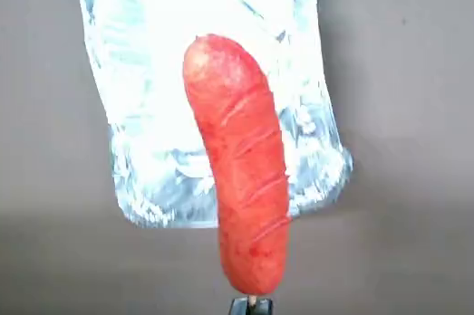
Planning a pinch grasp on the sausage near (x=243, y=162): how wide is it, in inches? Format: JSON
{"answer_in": 1.0}

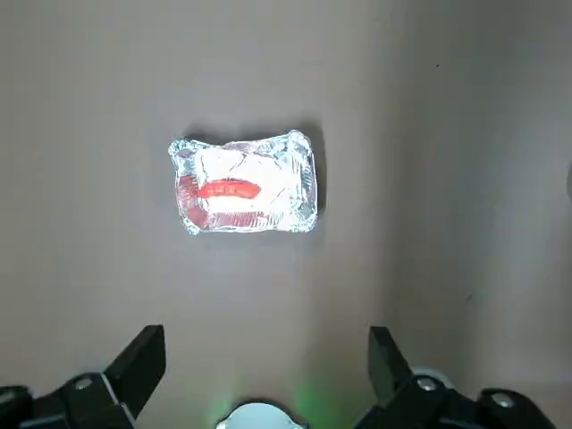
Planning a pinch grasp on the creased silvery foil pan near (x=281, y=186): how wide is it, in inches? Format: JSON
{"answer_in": 5.6}

